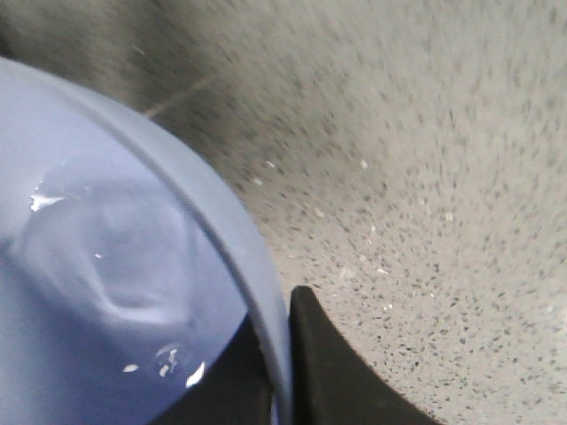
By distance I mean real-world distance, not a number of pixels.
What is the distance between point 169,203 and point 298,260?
93mm

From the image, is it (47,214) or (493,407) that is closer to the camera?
(47,214)

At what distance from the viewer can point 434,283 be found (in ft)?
0.651

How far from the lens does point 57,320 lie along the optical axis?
13.8 centimetres

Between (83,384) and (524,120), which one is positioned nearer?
(83,384)

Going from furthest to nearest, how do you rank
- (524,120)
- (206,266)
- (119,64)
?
(119,64) > (524,120) > (206,266)

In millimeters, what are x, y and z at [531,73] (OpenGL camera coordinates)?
(102, 54, -183)

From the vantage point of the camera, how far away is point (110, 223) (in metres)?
0.134

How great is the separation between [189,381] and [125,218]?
0.054 m

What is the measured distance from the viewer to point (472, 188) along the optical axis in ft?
0.629

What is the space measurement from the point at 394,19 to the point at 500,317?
14.0cm

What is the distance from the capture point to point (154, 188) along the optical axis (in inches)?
5.04

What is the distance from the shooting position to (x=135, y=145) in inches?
3.12

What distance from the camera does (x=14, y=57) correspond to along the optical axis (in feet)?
0.782

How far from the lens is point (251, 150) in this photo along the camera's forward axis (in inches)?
8.13

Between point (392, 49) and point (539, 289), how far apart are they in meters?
0.123

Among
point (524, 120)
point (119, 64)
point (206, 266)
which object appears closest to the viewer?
point (206, 266)

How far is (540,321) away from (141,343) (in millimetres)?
164

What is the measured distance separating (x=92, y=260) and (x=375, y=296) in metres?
0.126

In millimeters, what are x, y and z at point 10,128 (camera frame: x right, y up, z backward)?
(-71, 19, -112)

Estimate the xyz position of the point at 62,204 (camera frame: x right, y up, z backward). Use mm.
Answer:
(-68, 0, -133)

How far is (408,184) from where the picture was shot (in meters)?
0.198

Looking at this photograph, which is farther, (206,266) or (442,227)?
(442,227)
